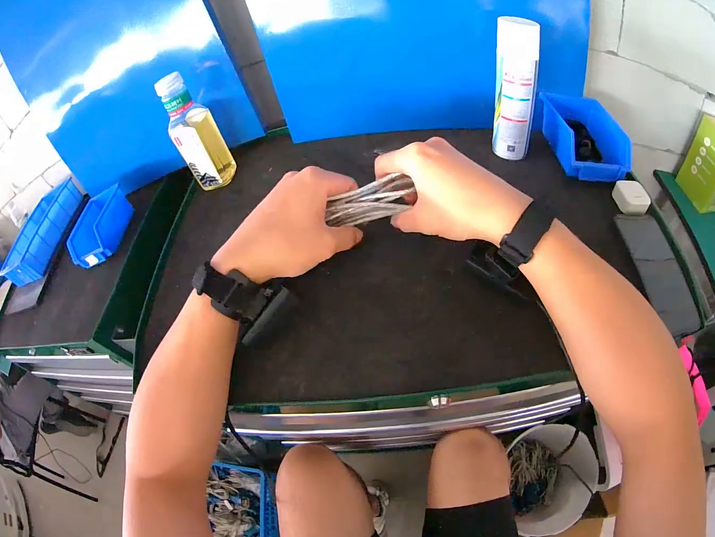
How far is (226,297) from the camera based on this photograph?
23.7 cm

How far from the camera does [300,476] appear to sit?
43.6 centimetres

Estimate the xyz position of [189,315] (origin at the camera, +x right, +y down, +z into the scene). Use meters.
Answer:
(-0.135, 0.036, 0.237)

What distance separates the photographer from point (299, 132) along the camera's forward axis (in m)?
0.50

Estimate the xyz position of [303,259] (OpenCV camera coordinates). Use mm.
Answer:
(-45, -8, 273)

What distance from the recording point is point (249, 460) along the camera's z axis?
851mm

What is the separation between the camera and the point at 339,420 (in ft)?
1.42

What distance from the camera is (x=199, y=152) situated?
0.43 m

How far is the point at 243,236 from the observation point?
25.7 cm

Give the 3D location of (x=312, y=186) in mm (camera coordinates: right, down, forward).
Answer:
(-38, -70, 271)

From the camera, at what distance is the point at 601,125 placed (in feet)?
1.12

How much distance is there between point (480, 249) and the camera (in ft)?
0.93
